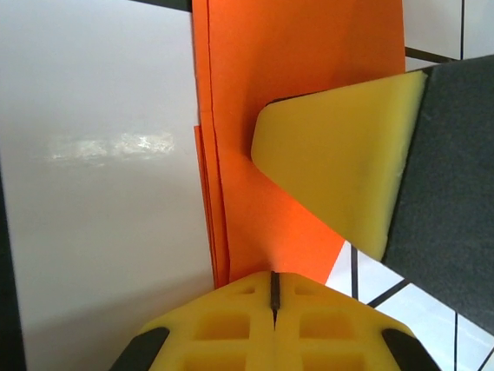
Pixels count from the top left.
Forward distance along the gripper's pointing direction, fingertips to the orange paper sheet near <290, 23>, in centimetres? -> 3.6
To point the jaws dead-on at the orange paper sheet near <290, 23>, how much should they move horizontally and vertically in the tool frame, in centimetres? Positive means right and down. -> [0.4, -6.5]
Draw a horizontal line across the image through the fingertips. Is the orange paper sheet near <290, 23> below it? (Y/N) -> N
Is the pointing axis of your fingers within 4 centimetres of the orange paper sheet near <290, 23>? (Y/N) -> N
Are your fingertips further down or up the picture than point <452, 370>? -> up
